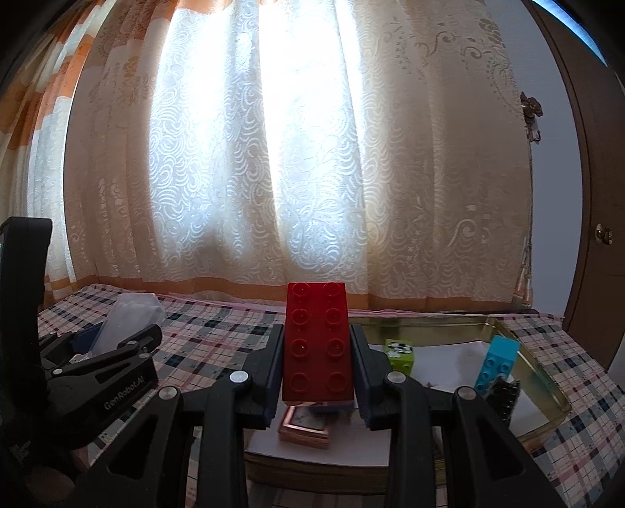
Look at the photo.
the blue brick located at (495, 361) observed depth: 160 millimeters
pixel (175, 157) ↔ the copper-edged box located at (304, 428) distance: 475 millimeters
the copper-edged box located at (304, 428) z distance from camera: 159 millimeters
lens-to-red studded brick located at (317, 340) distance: 106 millimeters
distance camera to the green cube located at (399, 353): 234 millimeters
